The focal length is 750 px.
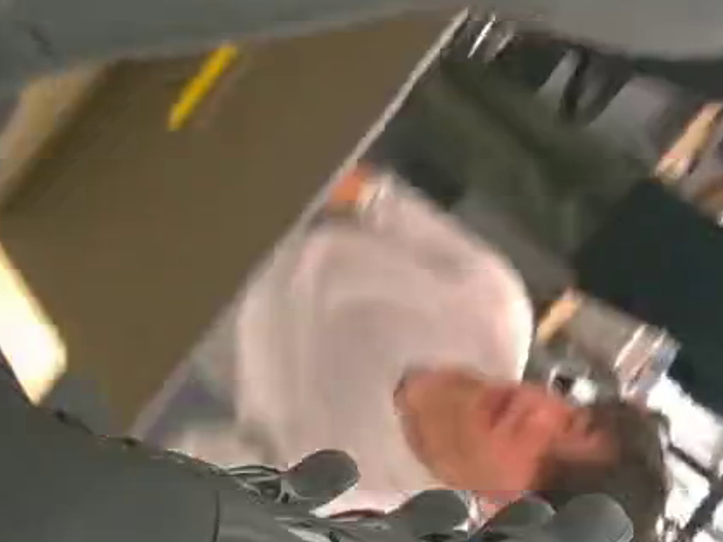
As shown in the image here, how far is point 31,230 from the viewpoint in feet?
1.721

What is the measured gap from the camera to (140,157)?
497 millimetres

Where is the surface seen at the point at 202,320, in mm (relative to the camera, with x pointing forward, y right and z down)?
(405, -82, 27)

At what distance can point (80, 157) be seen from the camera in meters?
0.533

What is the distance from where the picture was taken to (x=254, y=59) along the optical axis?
0.479 metres

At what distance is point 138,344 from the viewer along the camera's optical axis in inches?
16.67

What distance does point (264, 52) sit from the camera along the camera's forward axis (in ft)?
1.566

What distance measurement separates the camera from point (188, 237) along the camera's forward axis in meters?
0.441

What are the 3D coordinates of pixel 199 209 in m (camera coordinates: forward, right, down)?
(0.446, -0.091, -0.034)

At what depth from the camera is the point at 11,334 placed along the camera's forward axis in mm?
650

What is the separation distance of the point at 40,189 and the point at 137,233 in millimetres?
119

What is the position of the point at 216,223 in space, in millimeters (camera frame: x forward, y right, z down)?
(432, -79, -26)

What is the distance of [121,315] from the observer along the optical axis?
441 millimetres
